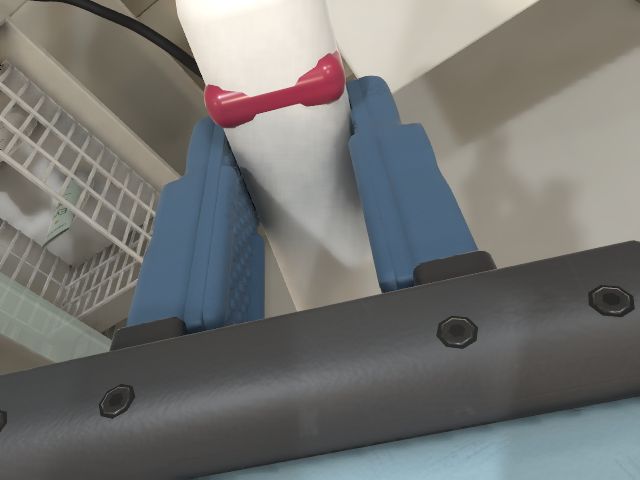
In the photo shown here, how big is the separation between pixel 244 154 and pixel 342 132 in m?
0.02

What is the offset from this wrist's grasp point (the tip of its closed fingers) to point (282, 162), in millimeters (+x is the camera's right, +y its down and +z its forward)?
(-3, 10, -25)

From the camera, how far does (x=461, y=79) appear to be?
2.927 ft

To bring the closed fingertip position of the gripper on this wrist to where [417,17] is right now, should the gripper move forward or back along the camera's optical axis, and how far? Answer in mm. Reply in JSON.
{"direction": "forward", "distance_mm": 149}

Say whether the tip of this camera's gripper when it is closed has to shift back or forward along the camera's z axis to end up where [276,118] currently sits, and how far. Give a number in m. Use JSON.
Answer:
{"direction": "back", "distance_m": 0.033}

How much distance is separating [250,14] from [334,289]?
0.08 m

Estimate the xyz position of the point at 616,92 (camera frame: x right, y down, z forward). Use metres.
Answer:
(0.381, -0.189, 0.670)

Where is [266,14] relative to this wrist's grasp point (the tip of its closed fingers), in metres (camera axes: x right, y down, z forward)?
(-0.005, -0.015, -0.048)

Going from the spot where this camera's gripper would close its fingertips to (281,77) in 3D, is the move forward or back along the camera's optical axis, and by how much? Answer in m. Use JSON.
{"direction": "back", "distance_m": 0.039}

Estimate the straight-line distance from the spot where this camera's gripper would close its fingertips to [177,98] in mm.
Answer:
929

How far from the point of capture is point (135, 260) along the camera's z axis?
738 millimetres

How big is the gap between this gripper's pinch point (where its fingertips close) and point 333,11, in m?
0.17

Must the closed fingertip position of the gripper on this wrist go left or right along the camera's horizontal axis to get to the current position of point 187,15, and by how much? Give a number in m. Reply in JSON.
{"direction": "left", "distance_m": 0.021}

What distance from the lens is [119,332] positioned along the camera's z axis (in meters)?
0.09

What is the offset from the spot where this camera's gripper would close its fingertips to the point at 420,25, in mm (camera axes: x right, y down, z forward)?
(64, -96, 152)

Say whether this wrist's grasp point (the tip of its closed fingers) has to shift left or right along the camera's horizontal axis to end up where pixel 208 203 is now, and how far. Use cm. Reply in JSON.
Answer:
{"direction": "left", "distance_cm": 1.8}

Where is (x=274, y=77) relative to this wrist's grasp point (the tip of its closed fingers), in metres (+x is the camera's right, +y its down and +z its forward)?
(-0.004, -0.006, -0.039)

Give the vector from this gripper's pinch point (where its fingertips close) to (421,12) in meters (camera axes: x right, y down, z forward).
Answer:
(0.064, -0.101, 0.147)

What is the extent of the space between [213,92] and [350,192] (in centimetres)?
4.3

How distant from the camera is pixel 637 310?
5.8 cm
